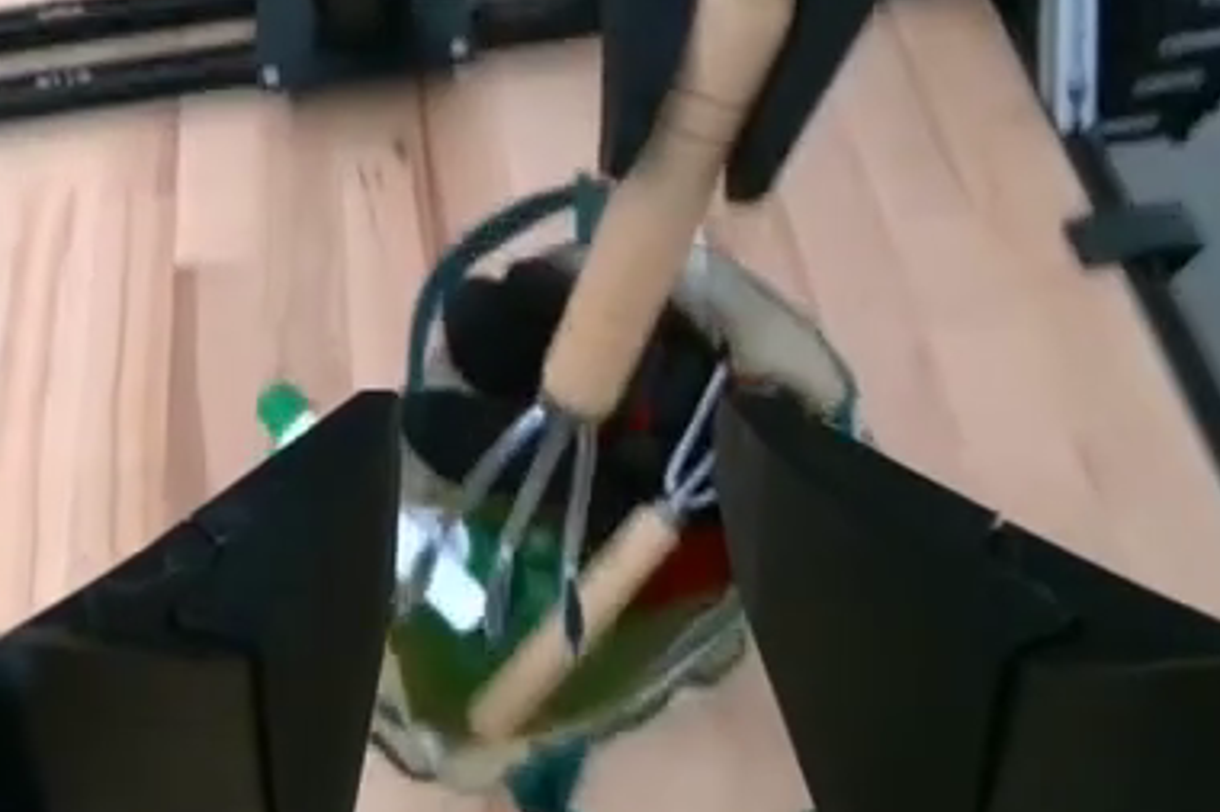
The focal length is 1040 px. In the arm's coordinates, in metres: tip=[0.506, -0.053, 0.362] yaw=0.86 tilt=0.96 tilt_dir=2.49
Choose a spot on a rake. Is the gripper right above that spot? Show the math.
Rake: pixel (640, 229)
Spot straight below the gripper: (587, 787)
Gap right in the image: about 0.016 m
Gap up in the image: about 0.067 m
Image right, in the arm's axes = (cos(yaw), sin(yaw)) = (cos(0.86), sin(0.86)) = (0.652, 0.758)
Image up, in the arm's axes = (-sin(yaw), cos(yaw)) = (-0.758, 0.652)
Move = gap right * image right + gap up * image up = 0.016 * (0.652, 0.758) + 0.067 * (-0.758, 0.652) = (-0.040, 0.056) m
New position = tip + move = (0.506, -0.053) + (-0.040, 0.056) = (0.466, 0.003) m
Length of the move = sqrt((-0.040)^2 + 0.056^2) = 0.069 m
Lined up (within 0.02 m)? 0.069 >= 0.02, so no
